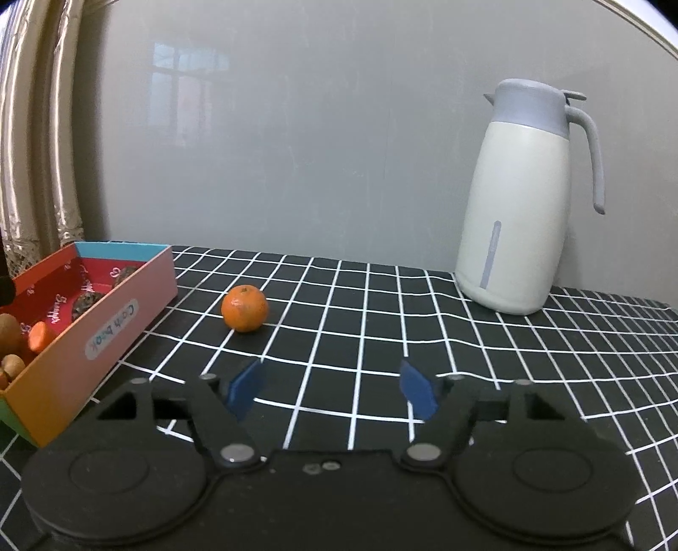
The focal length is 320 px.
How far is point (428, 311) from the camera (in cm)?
32.1
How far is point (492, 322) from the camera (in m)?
0.307
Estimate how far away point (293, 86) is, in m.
0.376
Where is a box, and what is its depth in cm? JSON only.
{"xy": [93, 266], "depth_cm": 31.4}
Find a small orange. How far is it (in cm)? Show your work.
Position in the image: (243, 307)
Endpoints: (237, 286), (252, 331)
Size in pixels = sqrt((252 - 237)**2 + (331 - 286)**2) = 47 px
Physical size ~ 4.1 cm
Distance = focal length * physical size / size in pixels = 320 * 4.1 / 47 = 27.9 cm
